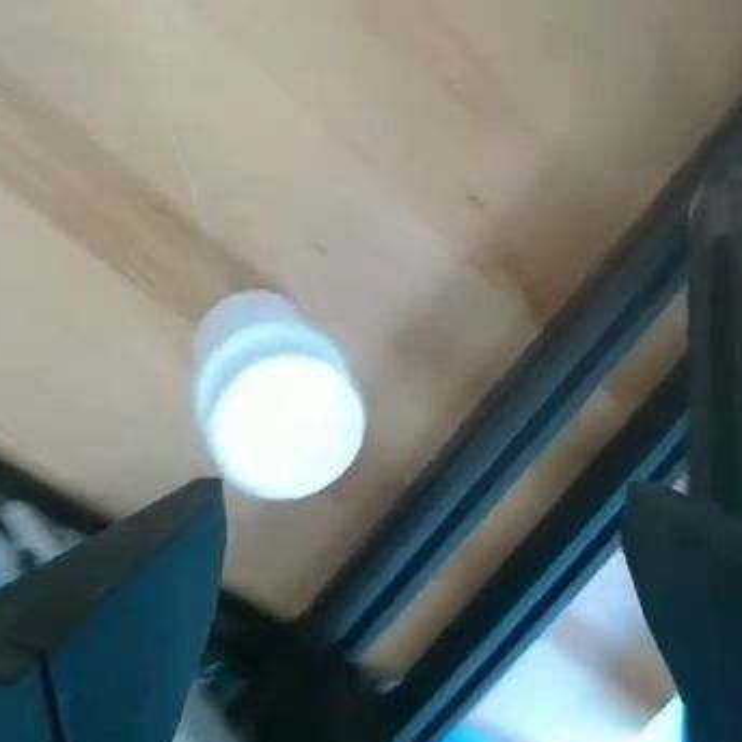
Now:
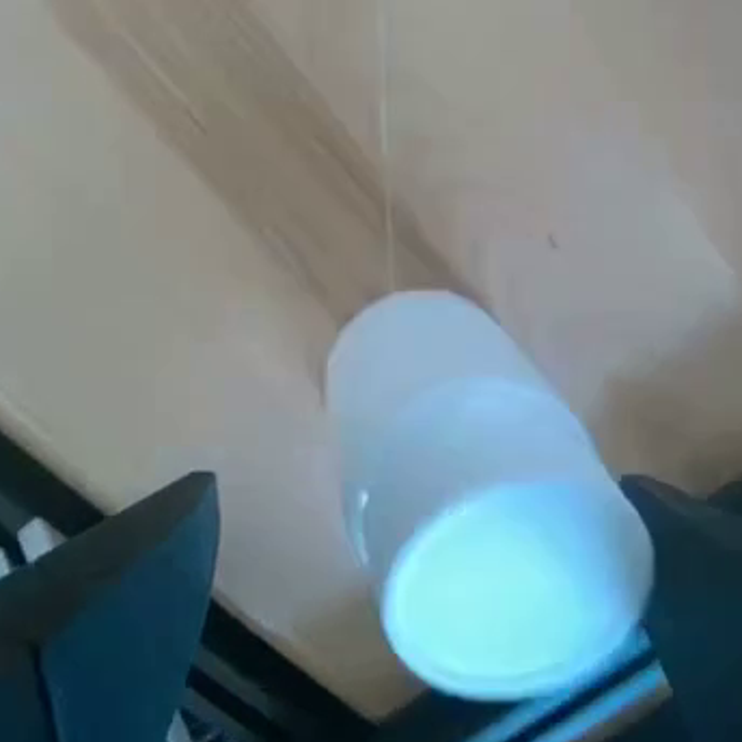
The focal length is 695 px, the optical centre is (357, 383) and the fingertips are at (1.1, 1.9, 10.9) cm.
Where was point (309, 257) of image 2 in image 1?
[161, 281]
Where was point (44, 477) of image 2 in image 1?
[15, 472]
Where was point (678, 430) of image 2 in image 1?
[448, 356]
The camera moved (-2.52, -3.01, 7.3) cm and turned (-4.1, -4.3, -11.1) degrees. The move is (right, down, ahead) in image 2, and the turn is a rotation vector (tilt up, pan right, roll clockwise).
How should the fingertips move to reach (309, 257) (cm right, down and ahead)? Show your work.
In image 1: (161, 281)
Lens distortion: small
Corrected for the turn = (161, 281) rotated by (4.1, 4.3, 11.1) degrees = (241, 201)
Parallax in x = 241 - 309 = -68 px
Pixels from centre = 241 - 357 = -116 px
Depth = (focal length * move right - pixels from centre * move ahead) / parallax = (695 * (-2.52) - (-116) * 7.3) / (-68) = (-1751.4 - (-846.8)) / (-68) = -904.6 / (-68) = 13.3 cm
Right of the camera = (x - centre x) * depth / focal length = (309 - 357) * 13.3 / 695 = -0.9 cm
Down from the camera = (y - centre y) * depth / focal length = (257 - 383) * 13.3 / 695 = -2.4 cm
From the fingertips = (right, down, depth) - fingertips = (-0.9, -2.4, 13.3) - (1.1, 1.9, 10.9) = (-2.0, -4.3, 2.4) cm
Between the fingers? no
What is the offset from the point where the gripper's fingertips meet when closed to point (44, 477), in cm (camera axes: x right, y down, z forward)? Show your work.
In image 1: (15, 472)
Lens distortion: small
Corrected for the turn = (15, 472) rotated by (4.1, 4.3, 11.1) degrees = (73, 360)
Parallax in y = 360 - 477 = -117 px
Pixels from centre = 360 - 383 = -23 px
Depth = (focal length * move down - pixels from centre * move ahead) / parallax = (695 * (-3.01) - (-23) * 7.3) / (-117) = (-2091.95 - (-167.9)) / (-117) = -1924.05 / (-117) = 16.4 cm
Right of the camera = (x - centre x) * depth / focal length = (44 - 357) * 16.4 / 695 = -7.4 cm
Down from the camera = (y - centre y) * depth / focal length = (477 - 383) * 16.4 / 695 = 2.2 cm
From the fingertips = (right, down, depth) - fingertips = (-7.4, 2.2, 16.4) - (1.1, 1.9, 10.9) = (-8.5, 0.3, 5.5) cm
Between the fingers? no
